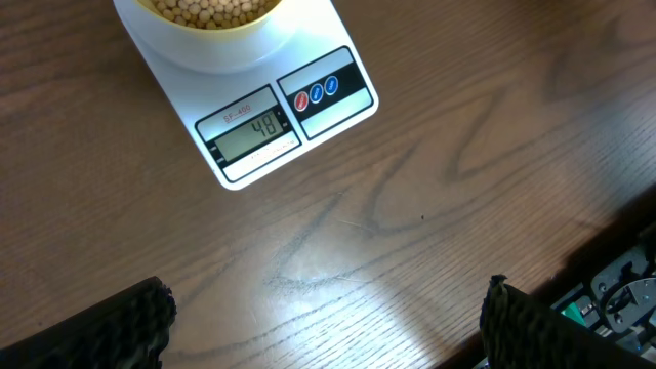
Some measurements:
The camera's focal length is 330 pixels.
Is the display at (262, 128) less than 8.1 cm from the gripper's fingertips?
No.
